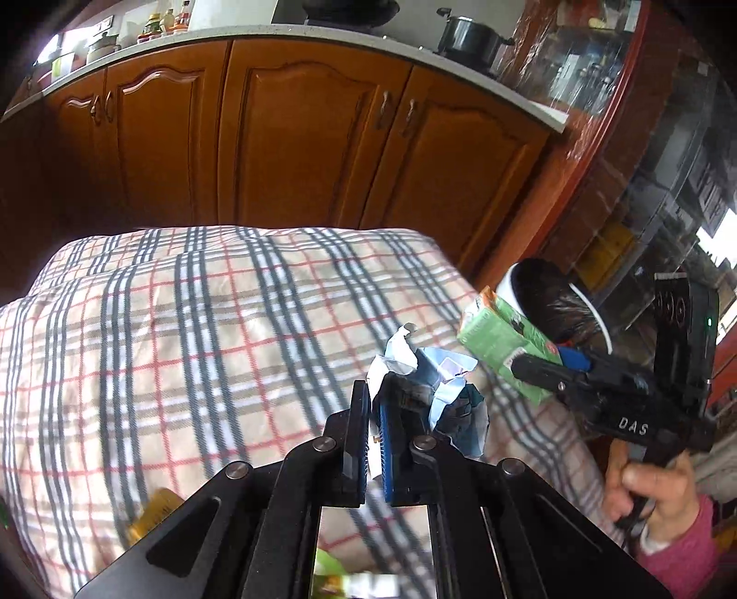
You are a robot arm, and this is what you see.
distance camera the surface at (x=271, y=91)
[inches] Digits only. 19.9
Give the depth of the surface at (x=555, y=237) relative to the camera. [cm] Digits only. 70.7
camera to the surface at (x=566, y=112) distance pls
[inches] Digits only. 22.8
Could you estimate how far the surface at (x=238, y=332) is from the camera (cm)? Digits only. 20.6
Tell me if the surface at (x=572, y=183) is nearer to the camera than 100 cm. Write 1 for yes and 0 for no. 1
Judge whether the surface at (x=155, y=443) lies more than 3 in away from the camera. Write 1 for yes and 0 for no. 1
